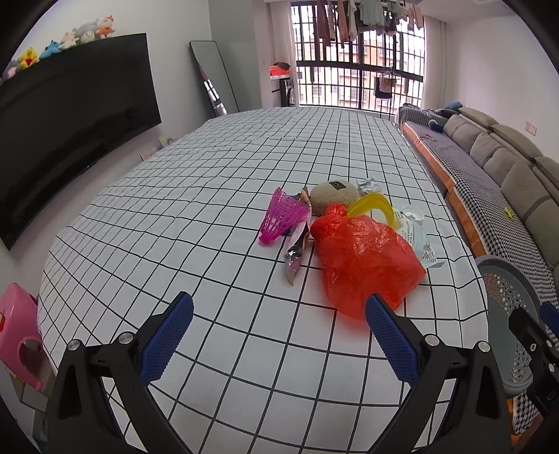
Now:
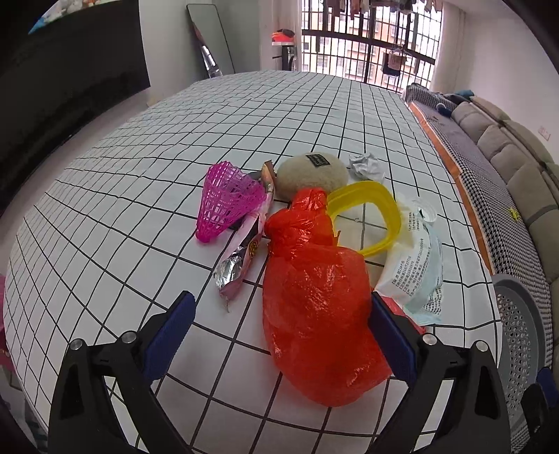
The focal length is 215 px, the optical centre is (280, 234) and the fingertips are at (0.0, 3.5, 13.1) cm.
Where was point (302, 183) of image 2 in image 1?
[330, 200]
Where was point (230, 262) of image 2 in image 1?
[289, 255]
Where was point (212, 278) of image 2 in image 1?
[277, 265]
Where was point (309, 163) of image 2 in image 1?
[332, 187]
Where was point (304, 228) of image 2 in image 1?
[341, 224]
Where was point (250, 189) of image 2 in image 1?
[296, 206]
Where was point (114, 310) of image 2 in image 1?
[194, 296]
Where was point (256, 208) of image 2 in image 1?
[304, 217]
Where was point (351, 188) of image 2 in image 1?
[362, 200]
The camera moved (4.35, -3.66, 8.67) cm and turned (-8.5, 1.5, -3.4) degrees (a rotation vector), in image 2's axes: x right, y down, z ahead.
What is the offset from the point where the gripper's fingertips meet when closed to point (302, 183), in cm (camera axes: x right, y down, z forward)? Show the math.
In image 1: (330, 200)
Lens distortion: small
With the camera's turn undone = (330, 200) rotated by (8.5, -1.5, 3.4) degrees = (329, 170)
Parallax in x = 329 - 302 = 27 px
Pixels from centre = 329 - 280 = 49 px
Depth = (focal length * move right - pixels from centre * move ahead) / parallax = (215 * 4.35 - 49 * 8.67) / 27 = (935.25 - 424.83) / 27 = 510.42 / 27 = 18.9 cm
Right of the camera = (x - centre x) * depth / focal length = (302 - 280) * 18.9 / 215 = 1.9 cm
Down from the camera = (y - centre y) * depth / focal length = (183 - 234) * 18.9 / 215 = -4.5 cm
Offset = (right, down, depth) - fingertips = (1.9, -4.5, 18.9) - (0.0, 3.5, 13.1) = (1.9, -8.0, 5.8) cm
Would the fingertips close on that exact spot? no
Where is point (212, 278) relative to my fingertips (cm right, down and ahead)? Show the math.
In image 1: (277, 265)
Lens distortion: small
With the camera's turn undone = (277, 265) rotated by (8.5, -1.5, 3.4) degrees = (271, 233)
Parallax in x = 271 - 212 = 59 px
Pixels from centre = 271 - 280 = -9 px
Depth = (focal length * move right - pixels from centre * move ahead) / parallax = (215 * 4.35 - (-9) * 8.67) / 59 = (935.25 - (-78.03)) / 59 = 1013.28 / 59 = 17.2 cm
Right of the camera: about -5.6 cm
Down from the camera: about 3.7 cm
Offset = (right, down, depth) - fingertips = (-5.6, 3.7, 17.2) - (0.0, 3.5, 13.1) = (-5.6, 0.2, 4.1) cm
Would the fingertips close on that exact spot? no
